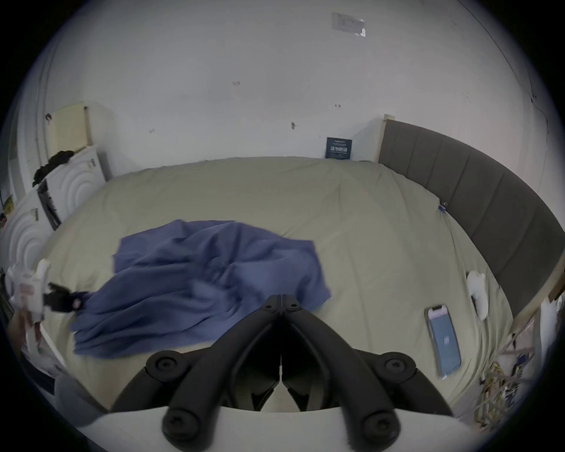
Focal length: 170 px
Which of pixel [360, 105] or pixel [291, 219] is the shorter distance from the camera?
pixel [291, 219]

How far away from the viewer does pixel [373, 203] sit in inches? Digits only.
18.9

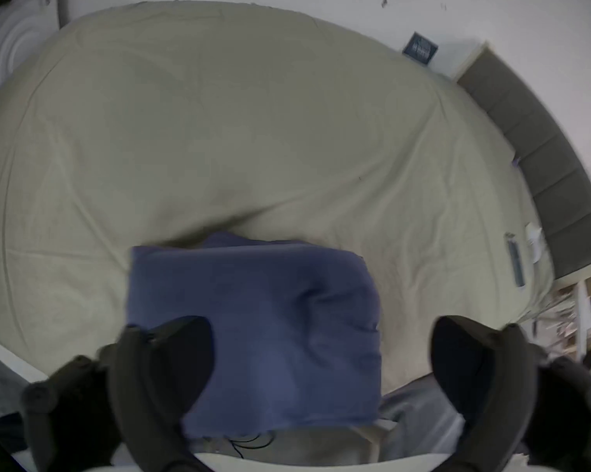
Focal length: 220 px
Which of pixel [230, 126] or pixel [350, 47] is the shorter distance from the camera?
pixel [230, 126]

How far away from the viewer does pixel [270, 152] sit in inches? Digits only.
11.1

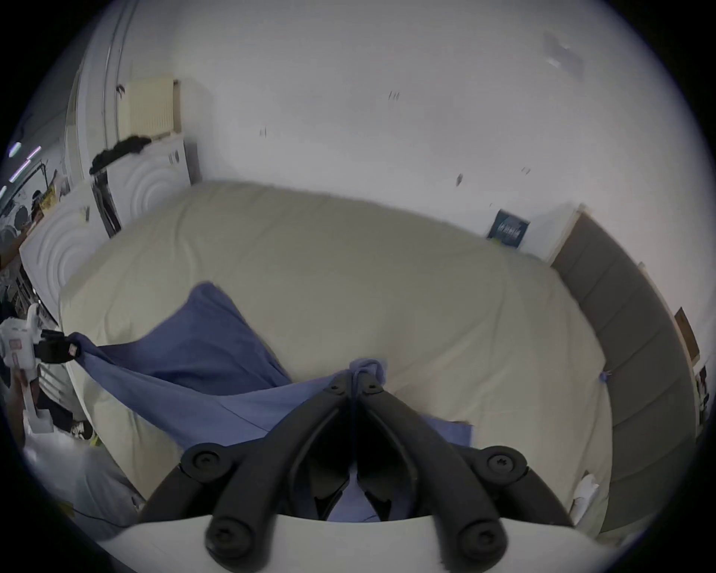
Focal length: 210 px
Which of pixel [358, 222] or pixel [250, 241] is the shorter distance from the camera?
pixel [250, 241]

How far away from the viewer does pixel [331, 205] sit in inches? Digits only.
32.3

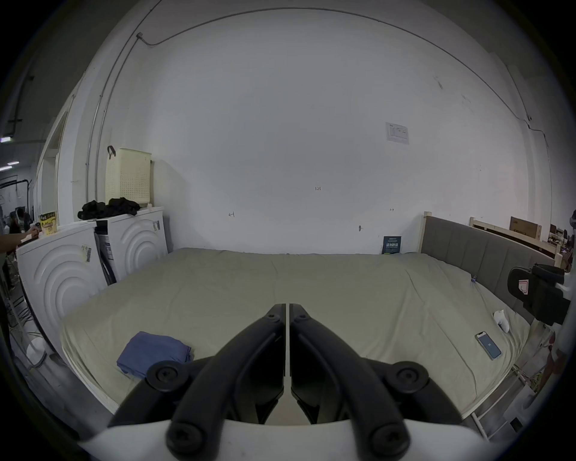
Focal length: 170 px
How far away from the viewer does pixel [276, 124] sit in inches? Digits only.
43.2

